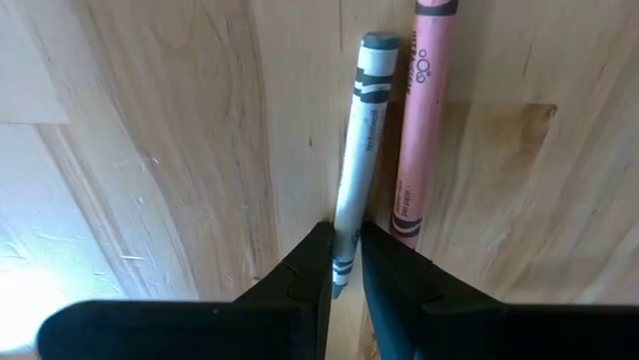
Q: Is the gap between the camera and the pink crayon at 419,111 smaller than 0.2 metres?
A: yes
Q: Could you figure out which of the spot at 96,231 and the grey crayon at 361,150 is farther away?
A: the spot at 96,231
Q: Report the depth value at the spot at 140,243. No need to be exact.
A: 0.11 metres
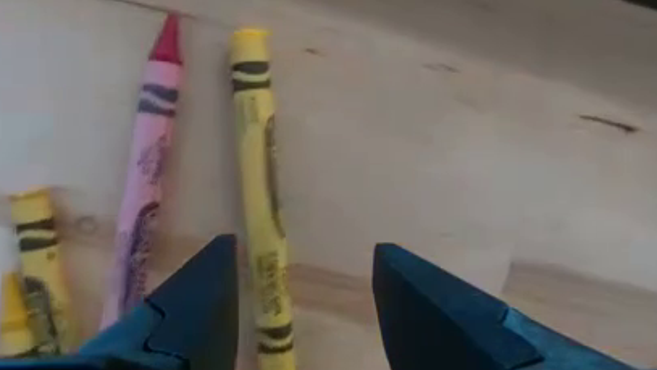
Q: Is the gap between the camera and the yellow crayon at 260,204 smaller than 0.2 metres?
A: yes
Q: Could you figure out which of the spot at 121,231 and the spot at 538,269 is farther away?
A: the spot at 538,269
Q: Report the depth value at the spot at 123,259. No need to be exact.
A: 0.12 metres
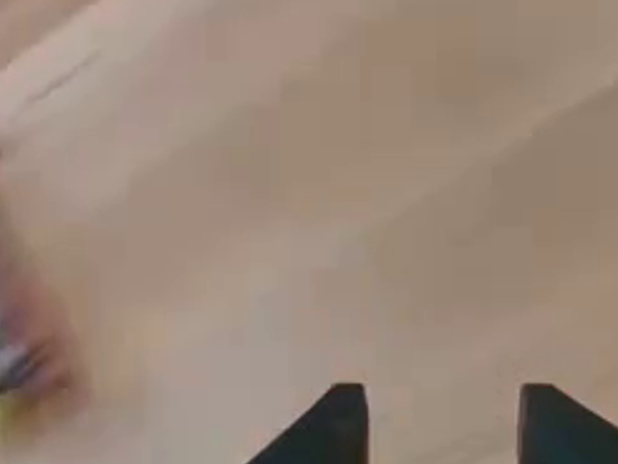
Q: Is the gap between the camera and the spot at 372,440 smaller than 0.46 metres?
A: yes
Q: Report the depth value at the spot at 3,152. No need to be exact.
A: 0.23 metres
